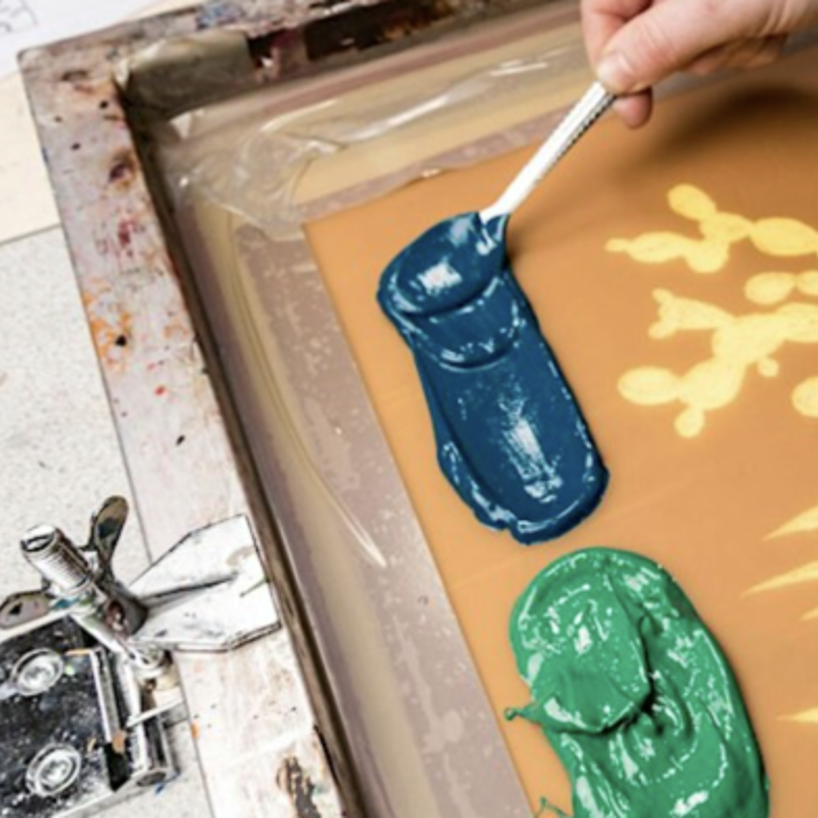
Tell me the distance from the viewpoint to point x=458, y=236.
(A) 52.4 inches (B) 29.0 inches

(B)

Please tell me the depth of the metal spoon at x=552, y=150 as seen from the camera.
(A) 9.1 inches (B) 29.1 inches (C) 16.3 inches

(B)

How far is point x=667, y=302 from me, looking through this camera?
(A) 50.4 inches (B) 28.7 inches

(B)

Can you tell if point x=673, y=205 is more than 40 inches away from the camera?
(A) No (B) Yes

(A)

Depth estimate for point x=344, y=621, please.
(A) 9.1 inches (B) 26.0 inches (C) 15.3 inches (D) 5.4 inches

(B)

